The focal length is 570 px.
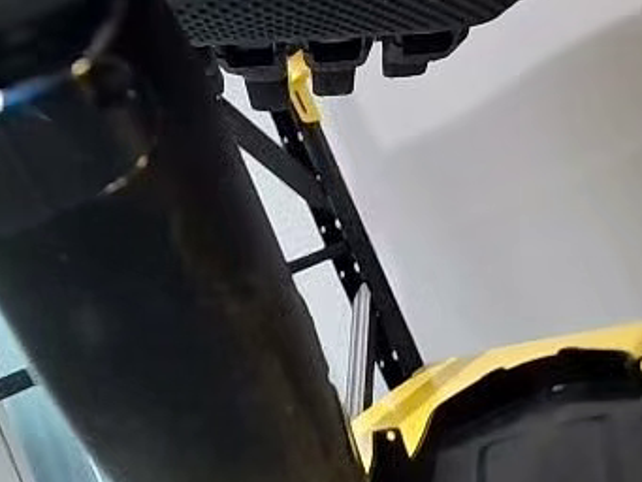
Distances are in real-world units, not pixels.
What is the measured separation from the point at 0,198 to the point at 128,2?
0.070 feet

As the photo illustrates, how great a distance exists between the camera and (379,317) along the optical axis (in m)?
0.731

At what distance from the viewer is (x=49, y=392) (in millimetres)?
64

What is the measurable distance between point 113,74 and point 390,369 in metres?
0.711

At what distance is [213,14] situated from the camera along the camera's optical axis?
0.071 m

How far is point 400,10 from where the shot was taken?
2.80 inches

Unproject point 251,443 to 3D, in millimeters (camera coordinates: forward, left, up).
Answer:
(71, 9, -25)

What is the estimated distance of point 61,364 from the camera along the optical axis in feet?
0.196

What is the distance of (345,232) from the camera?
28.54 inches

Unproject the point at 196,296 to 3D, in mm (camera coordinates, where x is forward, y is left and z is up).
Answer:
(60, 13, -6)

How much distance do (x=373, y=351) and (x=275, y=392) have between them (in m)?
0.654

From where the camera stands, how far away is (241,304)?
0.063m

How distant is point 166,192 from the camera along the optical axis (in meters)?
0.055

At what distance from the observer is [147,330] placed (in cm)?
5.9

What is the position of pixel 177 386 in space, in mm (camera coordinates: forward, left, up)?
(64, 16, -16)
